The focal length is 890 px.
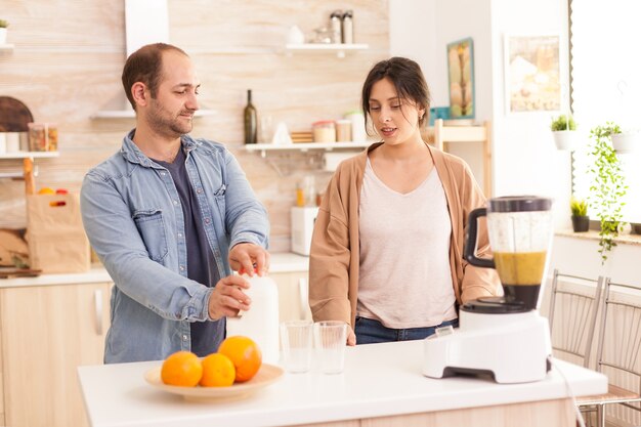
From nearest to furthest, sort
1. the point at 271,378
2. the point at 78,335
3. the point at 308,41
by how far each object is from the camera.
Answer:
1. the point at 271,378
2. the point at 78,335
3. the point at 308,41

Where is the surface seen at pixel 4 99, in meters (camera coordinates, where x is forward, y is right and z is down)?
(4.45, -1.58, -0.57)

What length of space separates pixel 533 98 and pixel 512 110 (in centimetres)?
12

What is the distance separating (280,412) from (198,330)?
0.69m

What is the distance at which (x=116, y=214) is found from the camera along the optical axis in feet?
7.33

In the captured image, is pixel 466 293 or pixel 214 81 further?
pixel 214 81

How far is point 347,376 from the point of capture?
192 cm

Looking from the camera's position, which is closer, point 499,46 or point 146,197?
point 146,197

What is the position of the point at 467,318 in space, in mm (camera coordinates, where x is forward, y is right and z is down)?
(1900, 314, 225)

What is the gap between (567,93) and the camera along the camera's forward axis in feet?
14.4

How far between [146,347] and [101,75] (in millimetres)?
2634

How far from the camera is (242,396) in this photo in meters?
1.76

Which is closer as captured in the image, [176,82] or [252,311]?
[252,311]

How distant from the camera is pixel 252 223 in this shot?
229 cm

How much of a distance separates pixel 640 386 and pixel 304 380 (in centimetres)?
216

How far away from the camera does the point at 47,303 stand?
4.05m

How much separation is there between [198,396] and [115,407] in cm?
16

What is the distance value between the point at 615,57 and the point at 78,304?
2.75 m

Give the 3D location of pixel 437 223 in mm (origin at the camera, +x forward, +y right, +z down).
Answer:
(2531, 334, 29)

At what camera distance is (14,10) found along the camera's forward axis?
4.48 meters

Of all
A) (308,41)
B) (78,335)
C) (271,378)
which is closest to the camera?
(271,378)

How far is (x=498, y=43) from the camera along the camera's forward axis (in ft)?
14.2

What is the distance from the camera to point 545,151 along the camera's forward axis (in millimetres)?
4395
